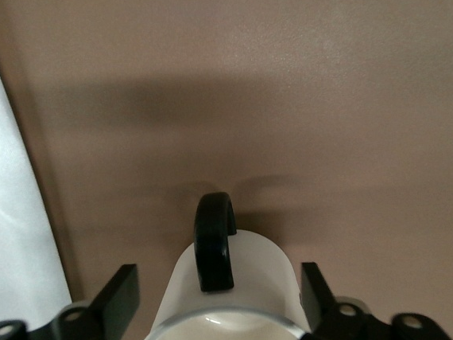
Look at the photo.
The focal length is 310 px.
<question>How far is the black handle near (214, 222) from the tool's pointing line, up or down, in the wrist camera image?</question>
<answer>3.1 cm up</answer>
